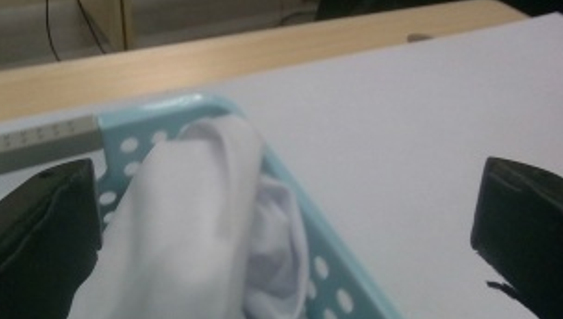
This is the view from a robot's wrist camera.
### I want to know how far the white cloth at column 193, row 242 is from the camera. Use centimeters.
12.0 cm.

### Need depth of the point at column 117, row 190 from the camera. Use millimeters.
201 mm.

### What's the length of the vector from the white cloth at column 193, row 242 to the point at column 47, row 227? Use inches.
2.2 in.

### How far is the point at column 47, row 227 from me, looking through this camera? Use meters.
0.069 m.

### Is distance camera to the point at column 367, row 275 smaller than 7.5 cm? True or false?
False.

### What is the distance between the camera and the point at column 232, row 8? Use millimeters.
1618 mm.

